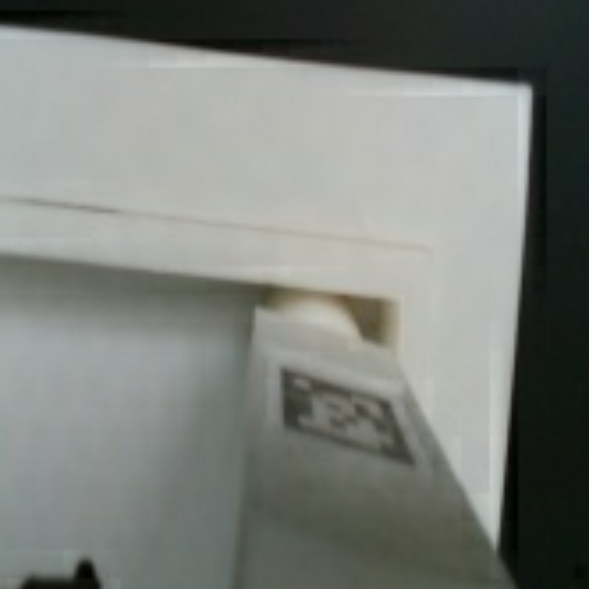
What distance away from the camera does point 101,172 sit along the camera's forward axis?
0.389 feet

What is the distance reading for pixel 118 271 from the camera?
0.484ft

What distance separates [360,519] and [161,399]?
0.097m

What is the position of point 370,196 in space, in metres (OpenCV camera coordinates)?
(0.016, -0.012, 0.120)

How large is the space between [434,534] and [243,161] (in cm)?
6.9

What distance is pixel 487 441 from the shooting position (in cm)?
12.5

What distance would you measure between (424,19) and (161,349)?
84 millimetres

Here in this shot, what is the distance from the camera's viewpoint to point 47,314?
149 millimetres

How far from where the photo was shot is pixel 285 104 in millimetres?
118

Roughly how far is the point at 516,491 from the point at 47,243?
12.7cm

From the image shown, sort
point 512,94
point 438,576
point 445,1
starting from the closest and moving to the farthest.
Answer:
point 438,576 → point 512,94 → point 445,1

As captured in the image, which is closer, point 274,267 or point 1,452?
point 274,267

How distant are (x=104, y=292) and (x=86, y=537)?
0.040m

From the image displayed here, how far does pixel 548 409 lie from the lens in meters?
0.156

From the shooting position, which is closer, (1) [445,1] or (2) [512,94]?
(2) [512,94]

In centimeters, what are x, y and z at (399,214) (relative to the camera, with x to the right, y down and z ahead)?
(2.2, -1.0, 12.0)

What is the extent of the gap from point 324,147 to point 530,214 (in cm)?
6.5

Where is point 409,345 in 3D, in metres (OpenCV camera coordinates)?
(0.025, 0.006, 0.123)

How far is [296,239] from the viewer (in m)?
0.120

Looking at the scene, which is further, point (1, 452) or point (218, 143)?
point (1, 452)

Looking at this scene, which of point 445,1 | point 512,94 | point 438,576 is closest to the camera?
point 438,576

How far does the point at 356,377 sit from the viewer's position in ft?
0.300

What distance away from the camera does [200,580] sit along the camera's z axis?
158mm
